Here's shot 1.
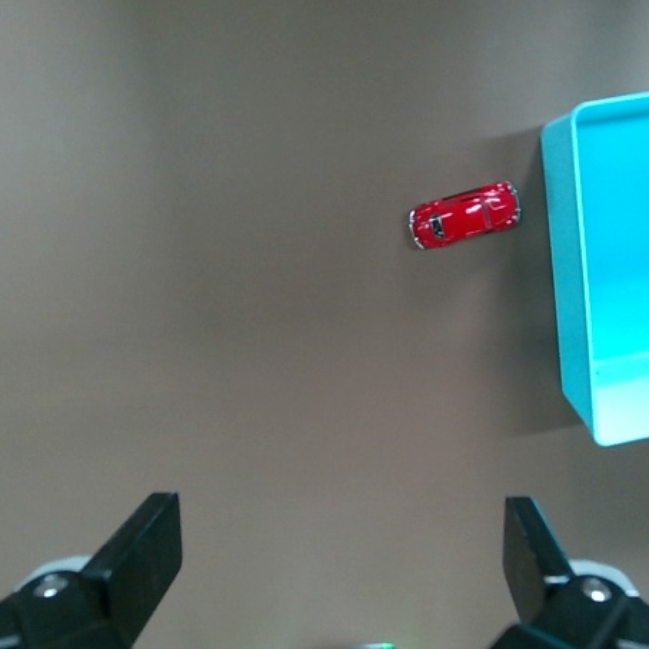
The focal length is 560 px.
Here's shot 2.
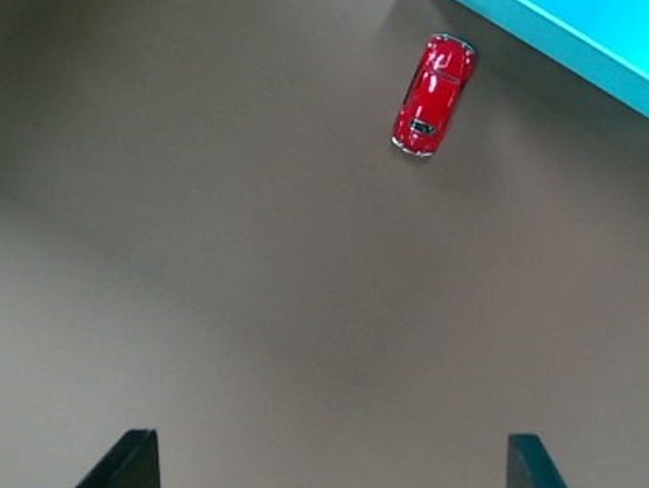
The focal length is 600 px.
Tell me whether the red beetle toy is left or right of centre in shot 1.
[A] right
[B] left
A
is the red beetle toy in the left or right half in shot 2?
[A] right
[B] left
A
